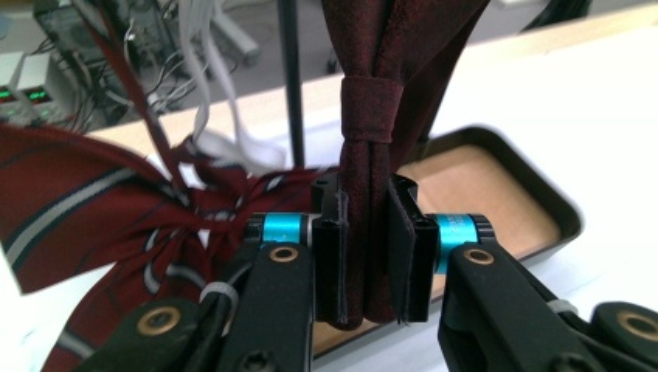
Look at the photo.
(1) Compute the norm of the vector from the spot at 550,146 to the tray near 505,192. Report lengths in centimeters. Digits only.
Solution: 8.0
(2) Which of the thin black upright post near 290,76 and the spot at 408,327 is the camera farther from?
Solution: spot at 408,327
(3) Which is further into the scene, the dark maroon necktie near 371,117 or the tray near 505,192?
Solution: tray
